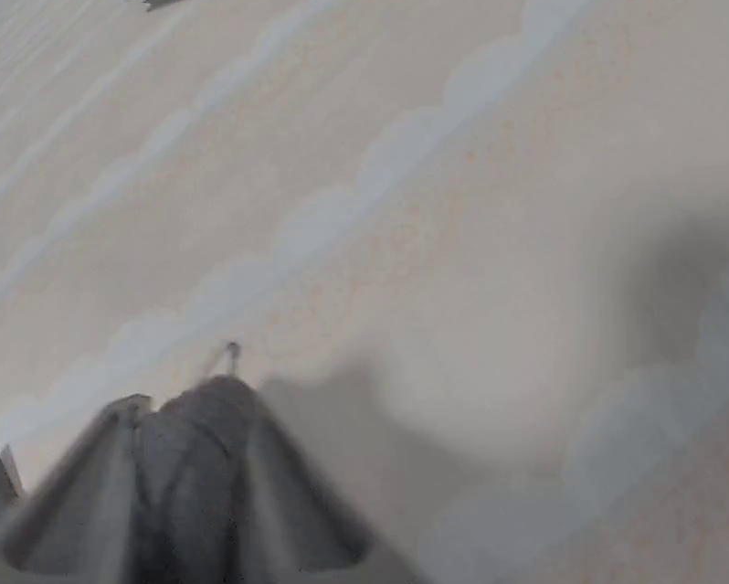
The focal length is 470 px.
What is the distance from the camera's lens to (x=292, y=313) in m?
0.112

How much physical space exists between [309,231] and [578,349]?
6.4 centimetres

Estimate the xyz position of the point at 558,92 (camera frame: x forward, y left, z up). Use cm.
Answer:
(10.5, -4.6, 4.1)

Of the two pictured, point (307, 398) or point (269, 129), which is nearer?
point (307, 398)

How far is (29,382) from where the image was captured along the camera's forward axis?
13.4cm

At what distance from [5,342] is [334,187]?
13.7 cm

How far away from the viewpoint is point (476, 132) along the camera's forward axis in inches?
4.34

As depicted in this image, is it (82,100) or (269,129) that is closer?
(269,129)

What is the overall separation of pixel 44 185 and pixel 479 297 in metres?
0.192

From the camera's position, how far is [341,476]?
0.311 ft

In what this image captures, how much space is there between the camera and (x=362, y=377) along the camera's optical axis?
0.331ft

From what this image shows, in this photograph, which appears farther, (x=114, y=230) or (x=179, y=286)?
(x=114, y=230)

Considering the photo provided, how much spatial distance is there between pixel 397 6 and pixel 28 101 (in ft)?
0.818

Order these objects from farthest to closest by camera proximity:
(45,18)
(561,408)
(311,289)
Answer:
(45,18), (311,289), (561,408)

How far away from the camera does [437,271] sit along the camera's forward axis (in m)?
0.103

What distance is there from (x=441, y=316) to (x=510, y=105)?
5.0cm

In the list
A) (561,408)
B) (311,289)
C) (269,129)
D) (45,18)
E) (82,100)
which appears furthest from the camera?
(45,18)

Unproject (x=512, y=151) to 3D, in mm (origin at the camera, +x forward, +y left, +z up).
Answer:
(105, -33, 28)

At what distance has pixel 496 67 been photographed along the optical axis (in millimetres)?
114

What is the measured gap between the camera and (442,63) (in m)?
0.120

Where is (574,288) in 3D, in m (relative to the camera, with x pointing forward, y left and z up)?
(0.092, -0.039, -0.001)

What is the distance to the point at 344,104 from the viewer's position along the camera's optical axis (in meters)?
0.128
